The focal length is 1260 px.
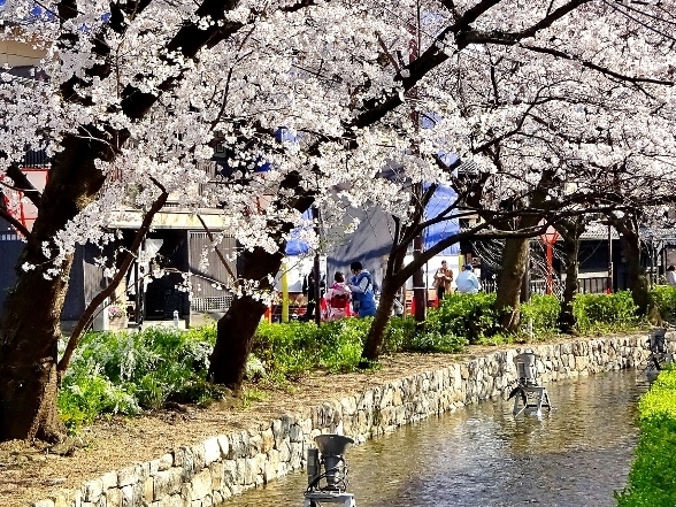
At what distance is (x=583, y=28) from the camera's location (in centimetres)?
1790

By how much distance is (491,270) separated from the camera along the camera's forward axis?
44.6 m

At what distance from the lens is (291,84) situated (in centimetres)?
1590

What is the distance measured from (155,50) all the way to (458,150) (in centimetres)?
899

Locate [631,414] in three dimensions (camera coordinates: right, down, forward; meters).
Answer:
(4.55, 2.49, 19.95)

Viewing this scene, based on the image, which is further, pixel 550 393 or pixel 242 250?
pixel 550 393

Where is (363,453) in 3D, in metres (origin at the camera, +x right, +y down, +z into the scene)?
(0.32, 2.56, 16.24)

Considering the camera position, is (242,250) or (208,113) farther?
(242,250)

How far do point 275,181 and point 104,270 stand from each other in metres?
3.07

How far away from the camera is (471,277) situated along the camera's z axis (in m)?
31.9

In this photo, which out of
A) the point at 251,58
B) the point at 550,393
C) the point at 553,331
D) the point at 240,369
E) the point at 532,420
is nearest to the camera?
the point at 251,58

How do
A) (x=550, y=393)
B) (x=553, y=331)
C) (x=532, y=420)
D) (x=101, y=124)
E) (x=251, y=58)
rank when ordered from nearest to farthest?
(x=101, y=124) < (x=251, y=58) < (x=532, y=420) < (x=550, y=393) < (x=553, y=331)

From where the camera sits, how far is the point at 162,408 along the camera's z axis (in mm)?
14545

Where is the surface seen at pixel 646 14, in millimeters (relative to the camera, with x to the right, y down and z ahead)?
(3603, -2802, 14886)

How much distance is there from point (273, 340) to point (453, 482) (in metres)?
5.92

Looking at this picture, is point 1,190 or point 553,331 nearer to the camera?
point 1,190

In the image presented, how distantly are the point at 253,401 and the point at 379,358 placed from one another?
19.6 feet

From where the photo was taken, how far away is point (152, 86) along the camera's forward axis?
423 inches

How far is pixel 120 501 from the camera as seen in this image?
1055cm

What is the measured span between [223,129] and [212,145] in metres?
1.53

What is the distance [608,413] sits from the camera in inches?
795

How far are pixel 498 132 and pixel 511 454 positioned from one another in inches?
224

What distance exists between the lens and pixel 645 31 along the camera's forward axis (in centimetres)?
1834
